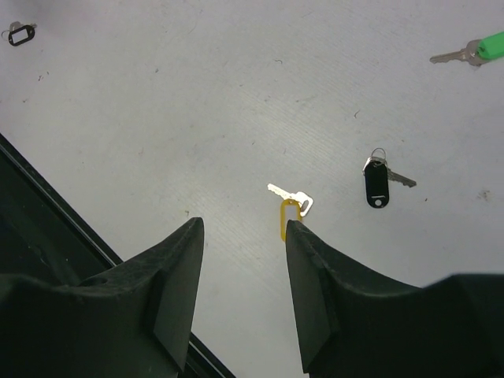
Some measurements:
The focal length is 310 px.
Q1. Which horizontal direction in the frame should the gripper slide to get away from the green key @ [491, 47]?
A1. left

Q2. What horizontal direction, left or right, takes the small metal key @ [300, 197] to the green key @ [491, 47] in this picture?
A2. right

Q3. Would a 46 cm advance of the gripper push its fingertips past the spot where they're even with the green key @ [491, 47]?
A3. yes

